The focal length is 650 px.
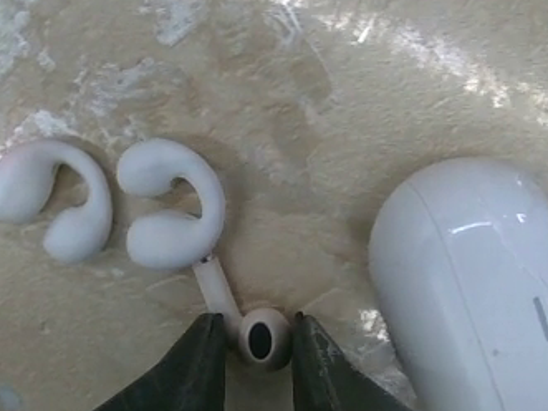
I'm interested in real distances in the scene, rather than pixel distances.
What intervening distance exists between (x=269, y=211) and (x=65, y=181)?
4.5 cm

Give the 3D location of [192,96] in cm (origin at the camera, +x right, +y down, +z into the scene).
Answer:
(-1.7, -2.3, 14.2)

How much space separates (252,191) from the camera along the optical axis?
0.478 ft

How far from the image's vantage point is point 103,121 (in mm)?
142

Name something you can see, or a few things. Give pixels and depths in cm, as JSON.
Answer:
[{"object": "closed white pebble case", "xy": [484, 299], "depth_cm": 12.5}]

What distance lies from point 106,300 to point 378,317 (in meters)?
0.063

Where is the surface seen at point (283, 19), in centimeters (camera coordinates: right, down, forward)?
(0.2, -3.9, 13.9)

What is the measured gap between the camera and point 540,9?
13.9 centimetres

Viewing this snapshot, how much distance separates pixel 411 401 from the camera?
0.510 ft

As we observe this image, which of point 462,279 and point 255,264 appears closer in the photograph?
point 462,279

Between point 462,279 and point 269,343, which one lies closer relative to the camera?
point 462,279

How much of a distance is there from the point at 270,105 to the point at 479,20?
47mm

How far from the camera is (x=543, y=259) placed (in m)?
0.125

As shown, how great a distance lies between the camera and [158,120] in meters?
0.142

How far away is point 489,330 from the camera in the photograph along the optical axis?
0.126 metres

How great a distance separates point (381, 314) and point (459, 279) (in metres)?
0.022

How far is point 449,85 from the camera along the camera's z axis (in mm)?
142

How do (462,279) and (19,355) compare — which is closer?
(462,279)
